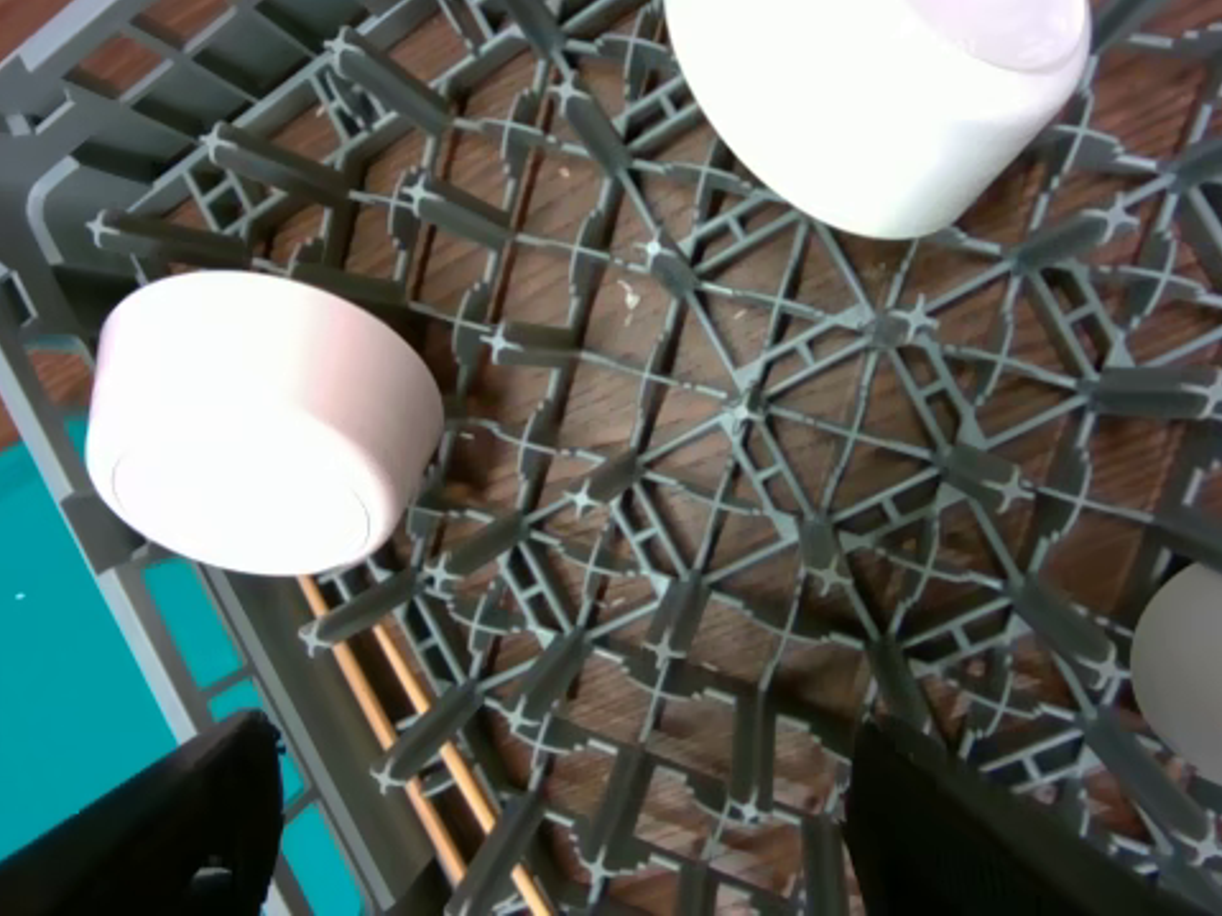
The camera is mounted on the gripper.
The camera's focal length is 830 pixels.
Q1. If this photo were printed on thin paper and viewed from the printed side, on which side would the white bowl located at <266, 427> be: left or right?
Options: left | right
A1. left

Q2. Suppose a camera move to centre the white bowl located at <266, 427> is too small. Which side of centre will the white bowl located at <266, 427> still be on, right or left?
Options: left | right
A2. left

